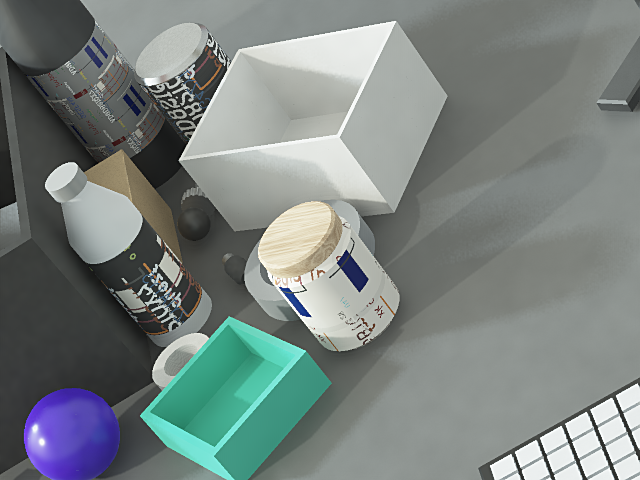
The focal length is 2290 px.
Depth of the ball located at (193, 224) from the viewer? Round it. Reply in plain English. Depth: 1.9 m.
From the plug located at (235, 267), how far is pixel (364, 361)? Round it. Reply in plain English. I'd say 0.2 m.
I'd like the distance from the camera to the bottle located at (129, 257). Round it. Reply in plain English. It's about 1.8 m away.
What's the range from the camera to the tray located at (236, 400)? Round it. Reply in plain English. Depth: 1.7 m.
